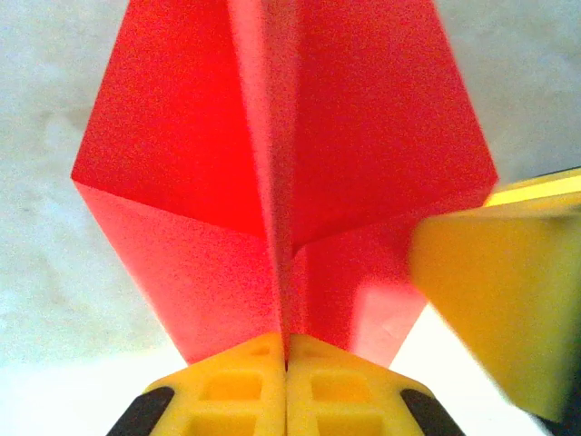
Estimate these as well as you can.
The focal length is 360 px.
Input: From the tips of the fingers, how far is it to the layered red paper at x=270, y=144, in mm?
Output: around 53 mm
